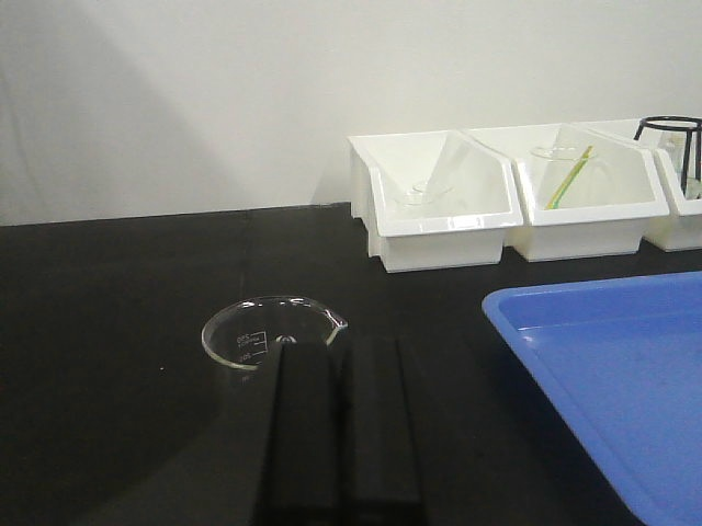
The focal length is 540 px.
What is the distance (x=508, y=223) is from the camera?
0.559 m

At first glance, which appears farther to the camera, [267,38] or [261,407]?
[267,38]

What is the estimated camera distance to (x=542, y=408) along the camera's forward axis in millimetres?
382

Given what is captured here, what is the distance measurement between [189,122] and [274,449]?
739mm

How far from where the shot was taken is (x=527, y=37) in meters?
0.777

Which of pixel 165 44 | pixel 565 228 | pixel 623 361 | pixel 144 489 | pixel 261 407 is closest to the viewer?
pixel 144 489

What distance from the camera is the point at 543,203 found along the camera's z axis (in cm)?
66.9

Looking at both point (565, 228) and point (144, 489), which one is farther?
point (565, 228)

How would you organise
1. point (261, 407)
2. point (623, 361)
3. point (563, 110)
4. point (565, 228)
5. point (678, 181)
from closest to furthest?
point (261, 407), point (623, 361), point (565, 228), point (678, 181), point (563, 110)

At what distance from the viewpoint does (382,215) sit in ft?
1.814

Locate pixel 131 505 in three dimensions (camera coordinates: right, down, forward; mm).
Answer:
(-24, 31, 64)

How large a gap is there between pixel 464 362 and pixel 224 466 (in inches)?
15.17

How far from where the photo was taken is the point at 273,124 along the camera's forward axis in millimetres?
779

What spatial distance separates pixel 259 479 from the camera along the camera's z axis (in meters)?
0.069

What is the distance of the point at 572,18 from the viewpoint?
77.5cm

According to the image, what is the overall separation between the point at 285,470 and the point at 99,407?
14.82 inches

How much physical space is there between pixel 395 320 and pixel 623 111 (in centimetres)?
57.9

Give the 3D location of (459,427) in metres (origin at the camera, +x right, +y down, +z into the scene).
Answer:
(0.083, 0.127, 0.367)

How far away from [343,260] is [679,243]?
377 millimetres

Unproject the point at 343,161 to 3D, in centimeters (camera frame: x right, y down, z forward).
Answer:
(1.1, -11.8, 81.1)

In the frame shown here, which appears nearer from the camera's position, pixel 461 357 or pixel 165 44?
pixel 461 357

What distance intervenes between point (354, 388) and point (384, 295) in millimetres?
455

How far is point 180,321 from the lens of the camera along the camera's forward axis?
1.684 feet
